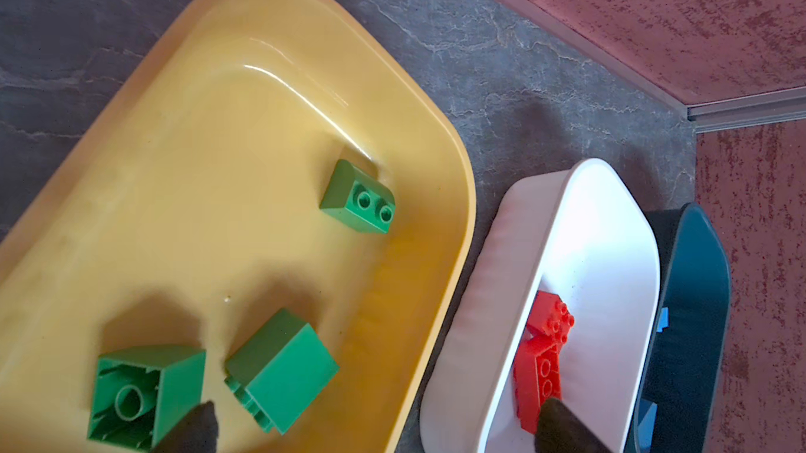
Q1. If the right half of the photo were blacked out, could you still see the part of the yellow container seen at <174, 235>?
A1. yes

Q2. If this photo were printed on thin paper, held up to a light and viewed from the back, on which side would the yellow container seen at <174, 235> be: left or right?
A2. right

